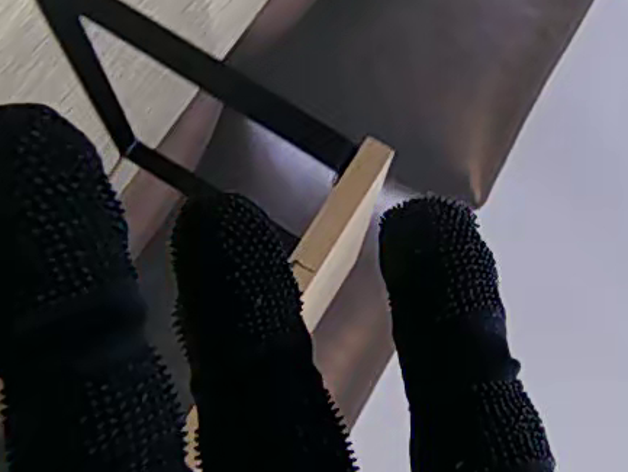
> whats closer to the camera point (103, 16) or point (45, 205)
point (45, 205)
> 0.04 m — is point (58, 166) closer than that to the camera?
nope
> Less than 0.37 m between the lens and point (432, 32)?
nope
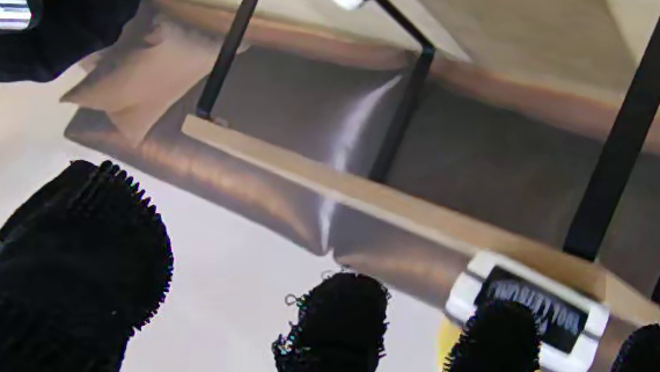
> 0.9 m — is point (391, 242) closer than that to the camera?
yep
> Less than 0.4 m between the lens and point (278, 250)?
nope
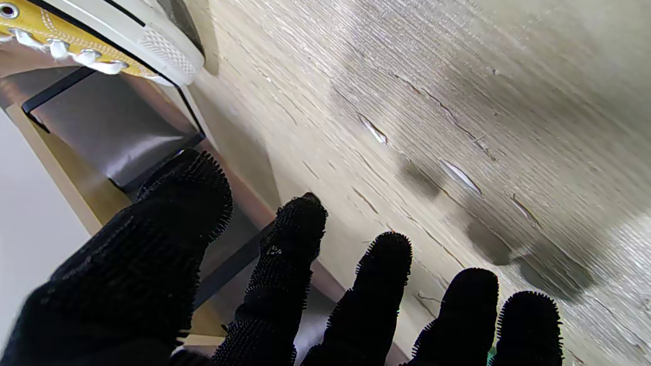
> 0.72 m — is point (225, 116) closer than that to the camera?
yep
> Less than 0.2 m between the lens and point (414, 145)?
yep
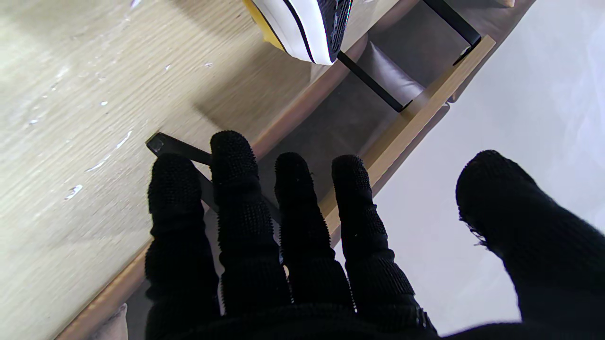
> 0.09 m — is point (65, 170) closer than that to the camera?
nope
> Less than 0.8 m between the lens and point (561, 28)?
yep
